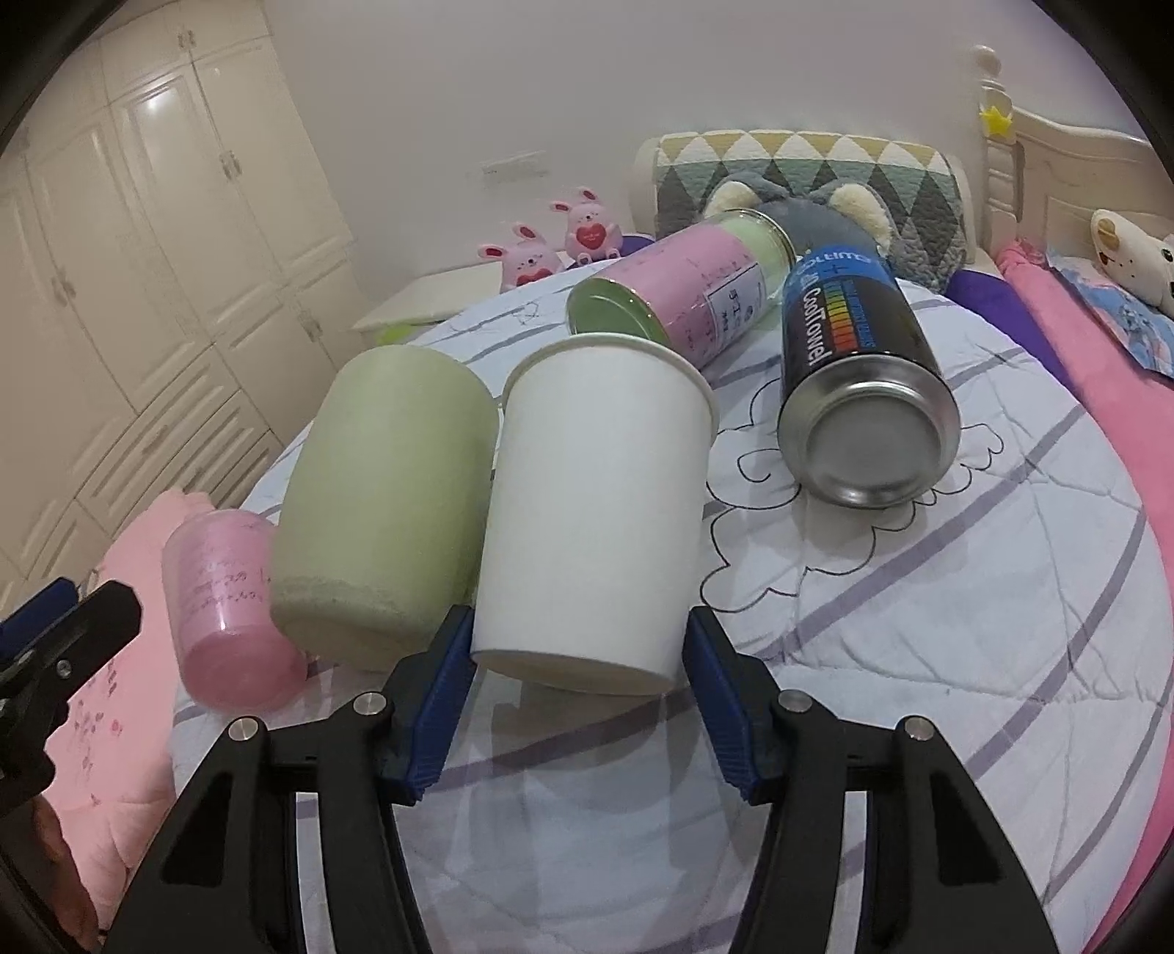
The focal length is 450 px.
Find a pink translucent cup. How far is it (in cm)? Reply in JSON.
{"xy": [238, 664], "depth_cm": 12.0}
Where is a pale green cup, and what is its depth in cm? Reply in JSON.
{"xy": [381, 531], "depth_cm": 11.9}
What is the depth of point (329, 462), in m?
0.130
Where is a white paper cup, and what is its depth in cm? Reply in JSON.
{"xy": [593, 531], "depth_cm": 9.8}
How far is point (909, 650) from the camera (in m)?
0.101
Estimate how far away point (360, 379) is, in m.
0.149
